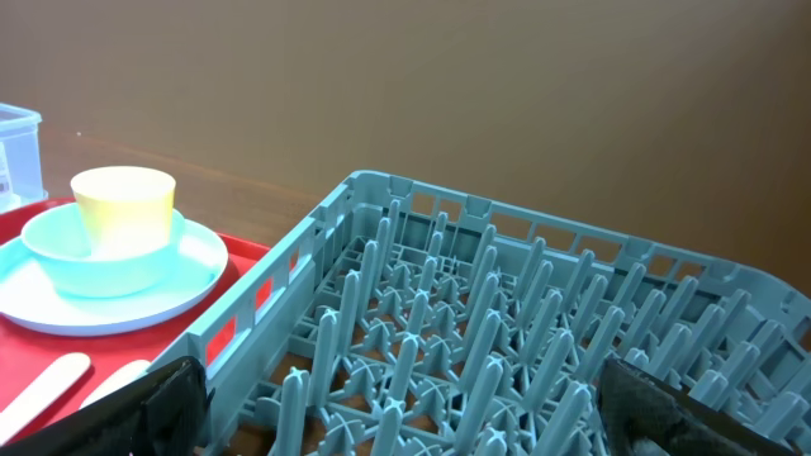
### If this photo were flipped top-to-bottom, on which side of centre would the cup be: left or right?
left

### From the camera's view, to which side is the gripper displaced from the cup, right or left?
right

